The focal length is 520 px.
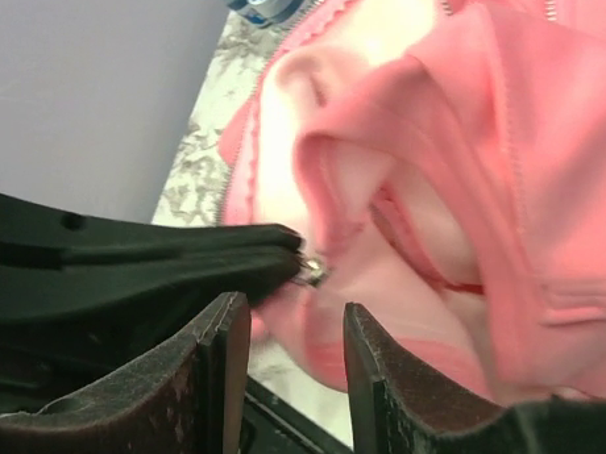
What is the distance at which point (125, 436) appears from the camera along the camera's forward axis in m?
0.061

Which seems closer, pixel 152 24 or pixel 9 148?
pixel 9 148

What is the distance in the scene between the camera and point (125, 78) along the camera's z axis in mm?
694

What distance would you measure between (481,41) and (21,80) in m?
0.604

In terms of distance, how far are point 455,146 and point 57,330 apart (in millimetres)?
160

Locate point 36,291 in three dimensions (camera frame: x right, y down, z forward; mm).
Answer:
(-87, 21, 168)

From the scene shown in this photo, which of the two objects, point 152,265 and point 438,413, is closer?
point 438,413

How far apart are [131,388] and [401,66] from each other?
0.140m

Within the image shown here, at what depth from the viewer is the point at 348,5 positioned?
1.017 ft

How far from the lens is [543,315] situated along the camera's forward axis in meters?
0.205

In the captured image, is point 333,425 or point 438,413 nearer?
point 438,413

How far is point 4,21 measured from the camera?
0.606 meters

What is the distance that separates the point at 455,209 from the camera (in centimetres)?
21.3

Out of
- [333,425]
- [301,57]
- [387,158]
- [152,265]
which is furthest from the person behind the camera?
[333,425]

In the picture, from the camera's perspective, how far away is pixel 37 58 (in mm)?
631

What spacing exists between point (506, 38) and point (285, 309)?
0.125m

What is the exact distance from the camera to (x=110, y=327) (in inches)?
7.58

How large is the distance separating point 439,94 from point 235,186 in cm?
11.4

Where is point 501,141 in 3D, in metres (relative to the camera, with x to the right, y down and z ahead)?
(0.071, -0.031, 0.184)

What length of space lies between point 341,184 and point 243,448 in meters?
0.329

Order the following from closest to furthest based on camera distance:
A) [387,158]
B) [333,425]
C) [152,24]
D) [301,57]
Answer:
[387,158], [301,57], [333,425], [152,24]

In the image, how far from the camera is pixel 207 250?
184mm

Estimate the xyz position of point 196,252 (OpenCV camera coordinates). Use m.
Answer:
(-0.038, 0.009, 0.184)
